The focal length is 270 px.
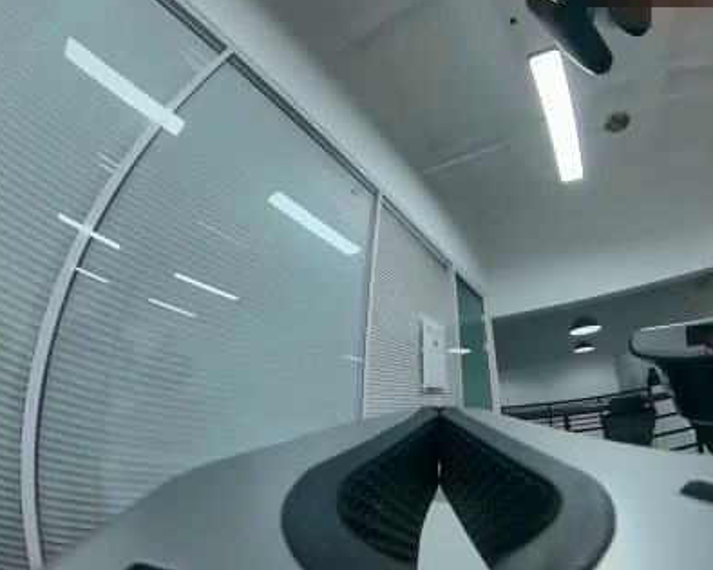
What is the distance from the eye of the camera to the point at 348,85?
64.69 inches

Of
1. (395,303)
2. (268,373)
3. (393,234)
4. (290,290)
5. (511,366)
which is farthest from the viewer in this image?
(511,366)

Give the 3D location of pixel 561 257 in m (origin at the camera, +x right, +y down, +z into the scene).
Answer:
(2.380, -0.325, 2.592)

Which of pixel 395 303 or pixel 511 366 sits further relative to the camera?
pixel 511 366

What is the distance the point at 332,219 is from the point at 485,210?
276.5 centimetres

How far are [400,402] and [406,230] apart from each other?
44.24 inches

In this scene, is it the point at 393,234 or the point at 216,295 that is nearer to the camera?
the point at 216,295

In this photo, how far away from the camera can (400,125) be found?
2197 mm

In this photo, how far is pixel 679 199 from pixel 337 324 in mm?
3827

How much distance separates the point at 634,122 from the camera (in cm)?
162.7

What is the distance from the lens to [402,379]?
56.51 inches

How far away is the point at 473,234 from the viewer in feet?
10.54

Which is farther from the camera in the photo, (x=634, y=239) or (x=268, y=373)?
(x=634, y=239)

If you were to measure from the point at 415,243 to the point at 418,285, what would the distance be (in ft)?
1.05

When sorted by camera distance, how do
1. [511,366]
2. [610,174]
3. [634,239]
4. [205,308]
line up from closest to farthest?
1. [205,308]
2. [634,239]
3. [610,174]
4. [511,366]

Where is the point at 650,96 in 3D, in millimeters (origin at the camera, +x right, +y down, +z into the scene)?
(2731, -1951, 1328)

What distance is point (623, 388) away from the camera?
5.11 metres

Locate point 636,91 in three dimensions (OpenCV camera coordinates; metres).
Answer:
(2.534, -1.960, 1.375)

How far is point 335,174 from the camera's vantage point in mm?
1389

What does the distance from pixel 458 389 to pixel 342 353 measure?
1222 mm

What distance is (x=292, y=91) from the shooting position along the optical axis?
1226mm

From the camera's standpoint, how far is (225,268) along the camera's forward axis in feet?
2.89

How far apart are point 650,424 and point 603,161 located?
2.92 meters
